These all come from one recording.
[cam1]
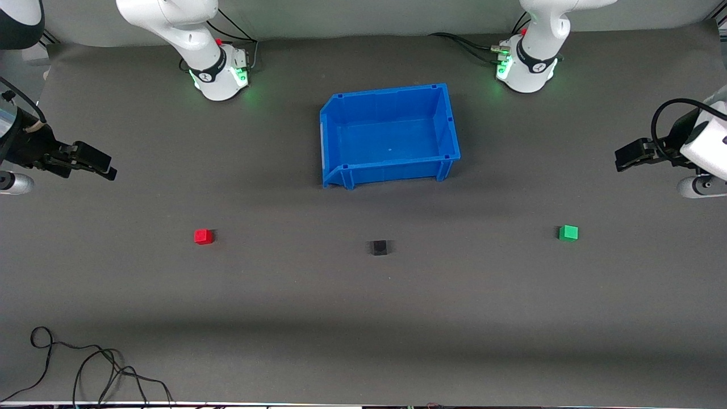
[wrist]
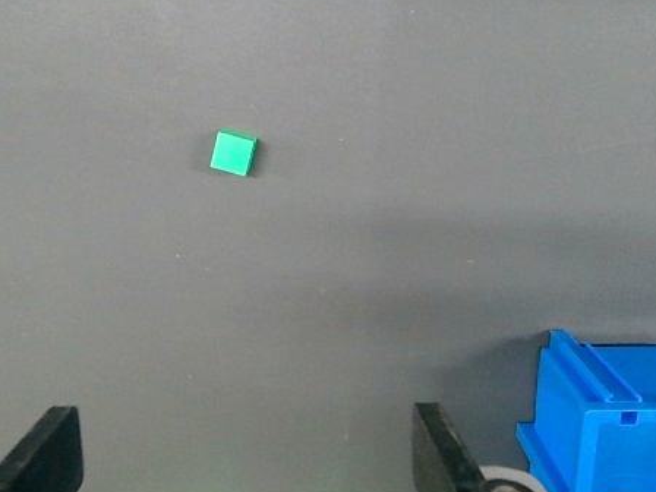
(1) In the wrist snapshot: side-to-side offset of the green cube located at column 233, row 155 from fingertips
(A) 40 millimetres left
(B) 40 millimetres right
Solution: (A) 40 millimetres left
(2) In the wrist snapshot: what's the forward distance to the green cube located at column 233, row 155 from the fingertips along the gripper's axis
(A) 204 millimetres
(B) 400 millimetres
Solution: (B) 400 millimetres
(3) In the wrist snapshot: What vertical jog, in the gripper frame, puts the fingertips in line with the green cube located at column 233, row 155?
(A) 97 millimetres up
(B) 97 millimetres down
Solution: (A) 97 millimetres up
